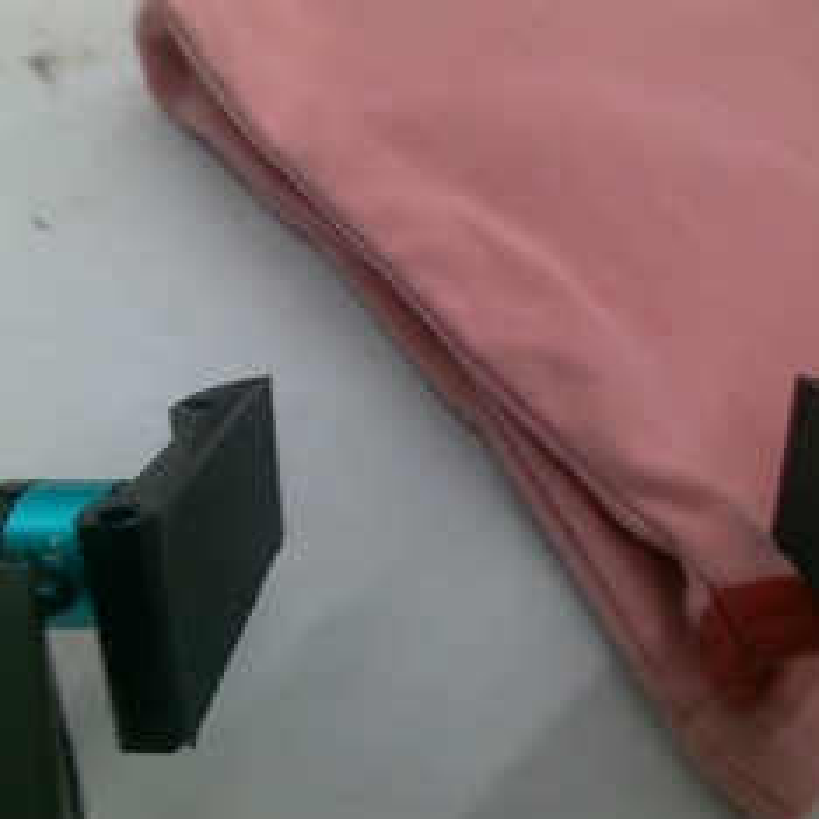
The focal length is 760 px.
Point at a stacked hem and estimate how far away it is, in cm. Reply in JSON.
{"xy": [596, 509], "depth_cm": 10.4}
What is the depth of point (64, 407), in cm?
12.2
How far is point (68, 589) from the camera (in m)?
0.069
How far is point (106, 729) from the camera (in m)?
0.101
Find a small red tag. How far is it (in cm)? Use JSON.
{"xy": [768, 617], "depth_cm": 9.4}
